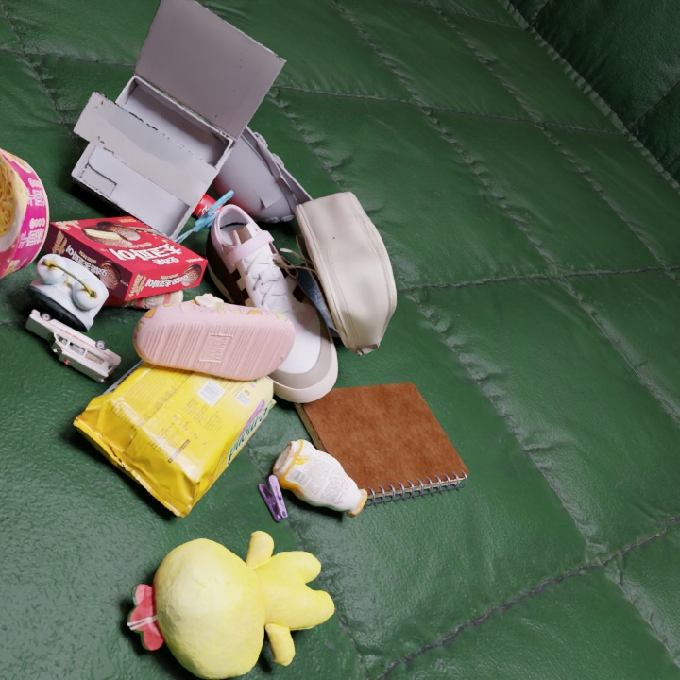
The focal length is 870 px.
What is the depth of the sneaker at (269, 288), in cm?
111.3
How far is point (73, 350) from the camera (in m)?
0.95
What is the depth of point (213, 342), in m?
0.93
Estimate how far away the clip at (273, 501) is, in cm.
98.3
